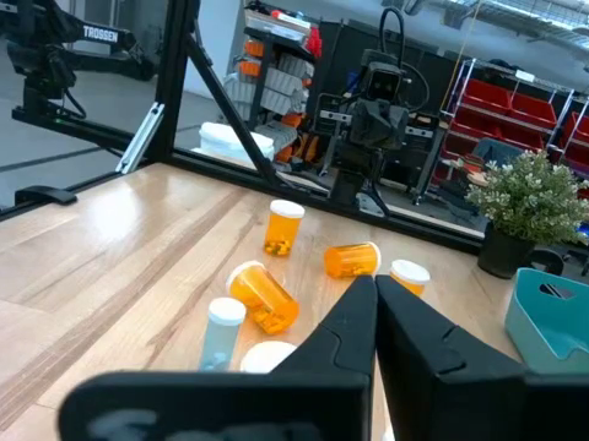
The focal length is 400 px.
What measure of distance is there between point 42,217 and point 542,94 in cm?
517.6

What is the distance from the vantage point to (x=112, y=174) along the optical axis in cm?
66.0

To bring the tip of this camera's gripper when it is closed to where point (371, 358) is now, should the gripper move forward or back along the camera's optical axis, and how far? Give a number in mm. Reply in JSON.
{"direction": "back", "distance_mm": 46}

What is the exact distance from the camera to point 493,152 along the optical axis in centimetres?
337.5

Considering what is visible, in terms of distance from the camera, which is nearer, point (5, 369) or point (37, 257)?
point (5, 369)

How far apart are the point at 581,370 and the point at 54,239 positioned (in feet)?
1.75

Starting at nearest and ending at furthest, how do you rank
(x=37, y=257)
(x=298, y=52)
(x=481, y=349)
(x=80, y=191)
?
(x=481, y=349)
(x=37, y=257)
(x=80, y=191)
(x=298, y=52)

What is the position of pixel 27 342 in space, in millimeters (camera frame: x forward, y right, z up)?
(306, -194, -89)

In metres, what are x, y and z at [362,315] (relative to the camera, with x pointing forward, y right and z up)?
(0.078, 0.014, -0.019)

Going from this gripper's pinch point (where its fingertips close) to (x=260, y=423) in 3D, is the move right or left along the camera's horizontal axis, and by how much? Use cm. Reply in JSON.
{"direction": "left", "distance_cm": 2.4}

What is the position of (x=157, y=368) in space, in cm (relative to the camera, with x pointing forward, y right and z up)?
(30.9, -10.3, -11.2)

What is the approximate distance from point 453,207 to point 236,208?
3.60 meters

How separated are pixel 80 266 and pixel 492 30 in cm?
547.0

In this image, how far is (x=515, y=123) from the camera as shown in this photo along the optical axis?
4185 millimetres

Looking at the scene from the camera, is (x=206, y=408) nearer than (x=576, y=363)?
Yes

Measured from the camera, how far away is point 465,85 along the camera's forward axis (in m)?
4.29

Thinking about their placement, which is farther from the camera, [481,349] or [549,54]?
[549,54]

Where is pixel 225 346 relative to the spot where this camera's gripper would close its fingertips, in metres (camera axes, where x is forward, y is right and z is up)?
(0.190, -0.072, -0.074)

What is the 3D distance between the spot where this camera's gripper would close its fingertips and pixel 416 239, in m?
0.67

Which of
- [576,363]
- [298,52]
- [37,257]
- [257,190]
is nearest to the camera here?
[576,363]

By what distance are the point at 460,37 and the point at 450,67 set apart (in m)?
0.53

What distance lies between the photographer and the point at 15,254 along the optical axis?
401 millimetres

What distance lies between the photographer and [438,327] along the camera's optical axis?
0.07 m

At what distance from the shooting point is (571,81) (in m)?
4.40

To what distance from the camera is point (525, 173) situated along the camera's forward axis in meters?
0.59

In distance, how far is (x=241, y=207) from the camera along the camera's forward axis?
665 millimetres

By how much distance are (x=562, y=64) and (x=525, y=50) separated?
1.503 feet
